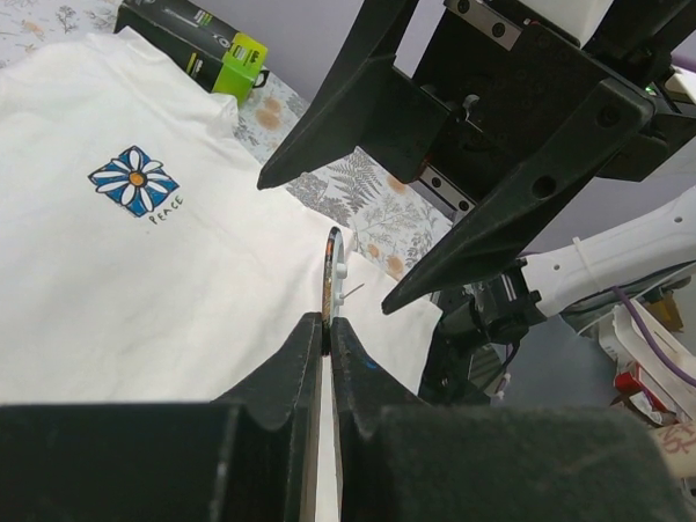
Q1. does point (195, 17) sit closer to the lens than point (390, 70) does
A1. No.

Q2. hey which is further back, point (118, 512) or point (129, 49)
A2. Point (129, 49).

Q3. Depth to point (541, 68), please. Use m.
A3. 0.194 metres.

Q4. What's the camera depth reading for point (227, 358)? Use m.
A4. 0.436 metres.

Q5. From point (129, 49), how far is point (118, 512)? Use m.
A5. 0.657 metres.

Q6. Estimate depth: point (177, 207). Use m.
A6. 0.496 metres.

